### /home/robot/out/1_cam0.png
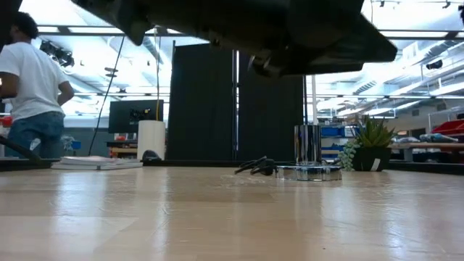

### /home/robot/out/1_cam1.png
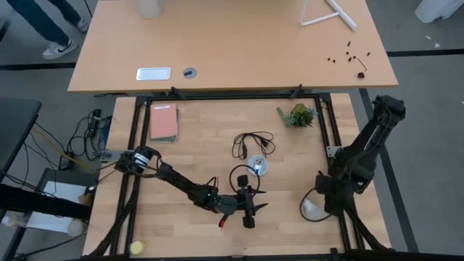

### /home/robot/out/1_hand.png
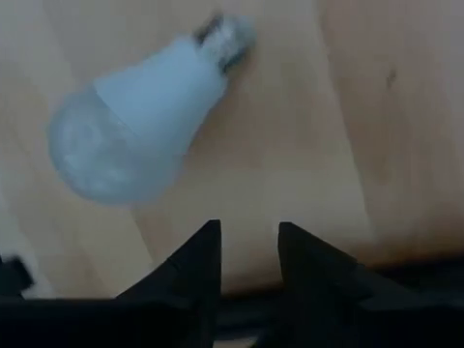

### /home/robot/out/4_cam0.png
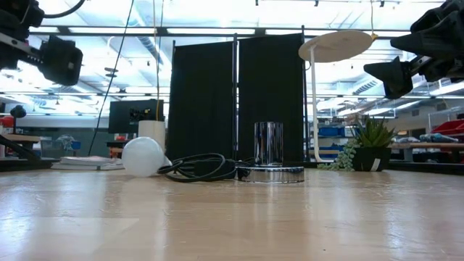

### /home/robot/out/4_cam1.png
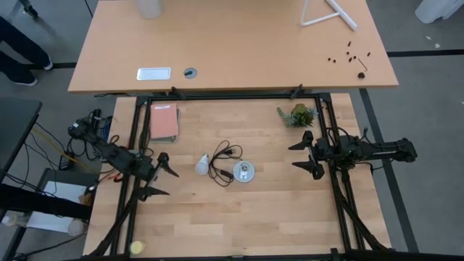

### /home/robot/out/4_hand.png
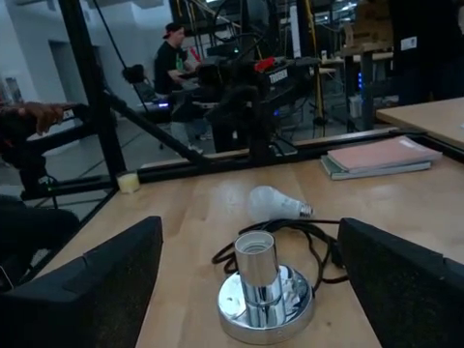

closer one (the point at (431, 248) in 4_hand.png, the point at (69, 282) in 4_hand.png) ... The point at (69, 282) in 4_hand.png.
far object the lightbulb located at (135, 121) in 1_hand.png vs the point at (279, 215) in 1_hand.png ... The point at (279, 215) in 1_hand.png.
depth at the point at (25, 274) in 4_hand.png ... 44.9 centimeters.
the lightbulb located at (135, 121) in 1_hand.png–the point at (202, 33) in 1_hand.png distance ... 6.1 centimeters.
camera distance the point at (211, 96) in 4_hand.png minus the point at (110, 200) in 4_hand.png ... -13.8 centimeters.
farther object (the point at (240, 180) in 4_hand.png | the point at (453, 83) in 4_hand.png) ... The point at (453, 83) in 4_hand.png.
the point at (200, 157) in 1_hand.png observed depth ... 17.8 centimeters.
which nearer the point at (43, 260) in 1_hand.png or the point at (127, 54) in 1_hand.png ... The point at (127, 54) in 1_hand.png.
